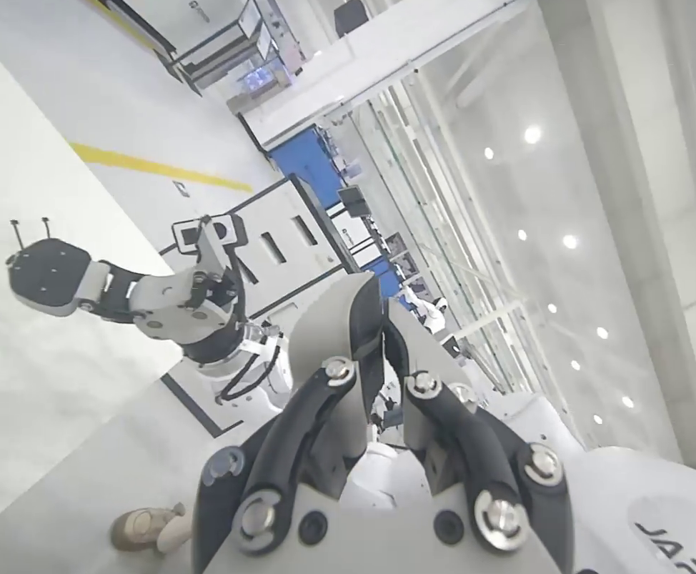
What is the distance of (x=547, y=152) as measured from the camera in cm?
320.4

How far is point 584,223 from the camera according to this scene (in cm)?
312.7

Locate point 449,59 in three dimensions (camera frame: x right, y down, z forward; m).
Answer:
(1.247, -2.766, 3.879)

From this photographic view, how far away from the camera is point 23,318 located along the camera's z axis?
0.356m

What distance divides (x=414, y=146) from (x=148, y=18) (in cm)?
325.7

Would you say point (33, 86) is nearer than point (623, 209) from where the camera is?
Yes

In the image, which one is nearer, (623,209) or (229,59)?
(623,209)

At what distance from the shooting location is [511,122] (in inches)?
136.35

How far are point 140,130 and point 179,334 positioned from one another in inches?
82.60

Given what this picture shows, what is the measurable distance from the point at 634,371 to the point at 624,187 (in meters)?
2.124

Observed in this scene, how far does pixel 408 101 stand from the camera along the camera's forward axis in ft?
15.149

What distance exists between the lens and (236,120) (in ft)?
13.447

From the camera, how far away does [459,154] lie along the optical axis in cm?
447.9

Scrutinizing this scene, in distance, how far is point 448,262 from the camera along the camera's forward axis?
485.1 centimetres

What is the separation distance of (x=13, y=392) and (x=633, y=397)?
504.2 cm

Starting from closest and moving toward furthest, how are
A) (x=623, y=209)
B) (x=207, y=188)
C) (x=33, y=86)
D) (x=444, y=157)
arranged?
(x=33, y=86), (x=207, y=188), (x=623, y=209), (x=444, y=157)

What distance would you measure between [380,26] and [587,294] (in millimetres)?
3527

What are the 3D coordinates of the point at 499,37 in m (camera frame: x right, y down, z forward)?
(1.522, -2.510, 3.152)

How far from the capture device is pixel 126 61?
220.5 cm

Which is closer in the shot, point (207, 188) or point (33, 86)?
point (33, 86)

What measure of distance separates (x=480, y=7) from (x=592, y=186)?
1897 millimetres

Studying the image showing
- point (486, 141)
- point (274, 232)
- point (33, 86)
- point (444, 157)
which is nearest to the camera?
point (274, 232)

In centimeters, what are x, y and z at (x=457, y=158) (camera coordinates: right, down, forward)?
(156.3, -182.0, 446.5)
